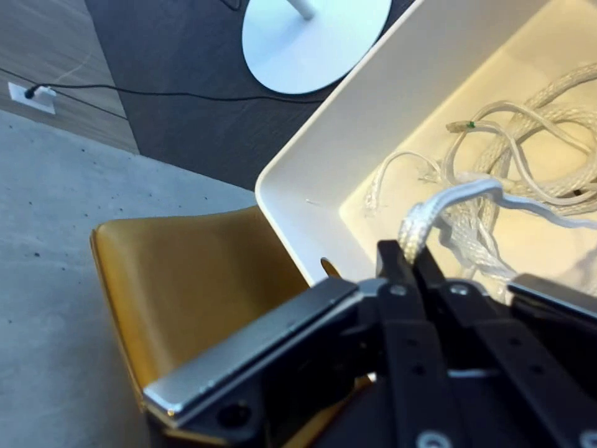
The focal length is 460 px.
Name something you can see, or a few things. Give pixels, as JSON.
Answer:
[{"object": "white braided rope", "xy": [417, 228]}]

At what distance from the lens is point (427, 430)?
0.234ft

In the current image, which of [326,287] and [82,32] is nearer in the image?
[326,287]

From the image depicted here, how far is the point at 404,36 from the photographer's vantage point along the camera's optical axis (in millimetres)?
433

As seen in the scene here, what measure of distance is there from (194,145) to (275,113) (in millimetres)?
407

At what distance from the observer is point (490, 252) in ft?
1.557

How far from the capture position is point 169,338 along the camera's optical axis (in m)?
0.392

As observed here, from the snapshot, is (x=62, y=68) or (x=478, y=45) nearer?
(x=478, y=45)

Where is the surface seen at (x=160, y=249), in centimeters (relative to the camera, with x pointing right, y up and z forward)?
(-13.5, -2.5, 45.8)

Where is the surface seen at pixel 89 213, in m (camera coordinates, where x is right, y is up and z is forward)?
(-0.287, 0.015, 0.650)

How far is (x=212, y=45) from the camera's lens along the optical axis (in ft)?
6.369

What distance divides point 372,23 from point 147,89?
1.121 metres

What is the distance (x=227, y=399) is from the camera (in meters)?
0.091

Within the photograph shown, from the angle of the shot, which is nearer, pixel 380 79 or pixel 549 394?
pixel 549 394

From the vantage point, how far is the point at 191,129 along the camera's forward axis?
6.319 ft

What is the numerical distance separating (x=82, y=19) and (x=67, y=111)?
0.833 meters

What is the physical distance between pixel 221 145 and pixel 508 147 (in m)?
1.458

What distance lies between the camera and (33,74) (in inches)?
71.21
